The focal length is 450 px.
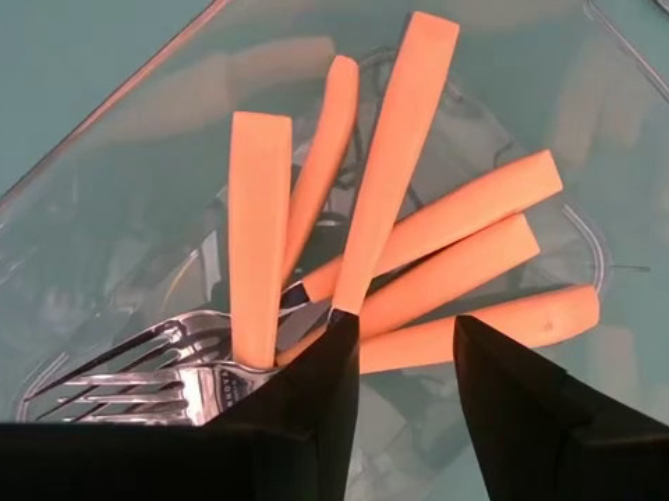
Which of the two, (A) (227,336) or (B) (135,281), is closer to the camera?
(A) (227,336)

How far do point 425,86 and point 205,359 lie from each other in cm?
11.7

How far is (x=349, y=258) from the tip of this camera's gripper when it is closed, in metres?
0.049

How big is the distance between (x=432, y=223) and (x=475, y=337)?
80 mm

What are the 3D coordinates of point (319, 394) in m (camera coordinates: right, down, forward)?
(-0.002, 0.021, 0.067)

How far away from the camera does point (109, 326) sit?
0.600 ft

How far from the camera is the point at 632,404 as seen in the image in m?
0.189

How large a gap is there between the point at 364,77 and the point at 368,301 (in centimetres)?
9.3

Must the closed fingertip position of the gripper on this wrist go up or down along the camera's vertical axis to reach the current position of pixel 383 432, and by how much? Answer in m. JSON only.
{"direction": "down", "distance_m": 0.055}

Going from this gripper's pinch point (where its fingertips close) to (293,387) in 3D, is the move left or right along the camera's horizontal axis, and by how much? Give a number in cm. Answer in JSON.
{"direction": "left", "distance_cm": 2.4}

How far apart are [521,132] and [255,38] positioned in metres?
0.118

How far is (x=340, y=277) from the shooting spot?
0.155 m

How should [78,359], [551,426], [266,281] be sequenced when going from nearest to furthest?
[551,426] < [266,281] < [78,359]

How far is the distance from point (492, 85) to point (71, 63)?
17.1 cm

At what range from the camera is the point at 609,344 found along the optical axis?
0.189 meters

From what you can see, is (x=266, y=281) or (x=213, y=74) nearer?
(x=266, y=281)

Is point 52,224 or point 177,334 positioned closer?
point 177,334

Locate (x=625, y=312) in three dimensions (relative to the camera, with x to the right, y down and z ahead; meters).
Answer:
(0.128, 0.027, 0.190)

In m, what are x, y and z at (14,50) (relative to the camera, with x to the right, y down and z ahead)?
(-0.124, -0.078, 0.183)

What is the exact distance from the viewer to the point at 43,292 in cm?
18.2

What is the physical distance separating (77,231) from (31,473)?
16.6 centimetres

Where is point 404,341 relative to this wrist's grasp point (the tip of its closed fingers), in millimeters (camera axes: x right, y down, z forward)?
(8, 12, 51)

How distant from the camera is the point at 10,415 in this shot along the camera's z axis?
0.596 ft

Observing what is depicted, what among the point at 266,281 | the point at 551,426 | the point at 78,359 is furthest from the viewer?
the point at 78,359

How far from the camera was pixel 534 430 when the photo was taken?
0.064 m

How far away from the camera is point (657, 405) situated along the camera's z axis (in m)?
0.190

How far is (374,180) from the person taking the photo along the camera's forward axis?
0.149 m
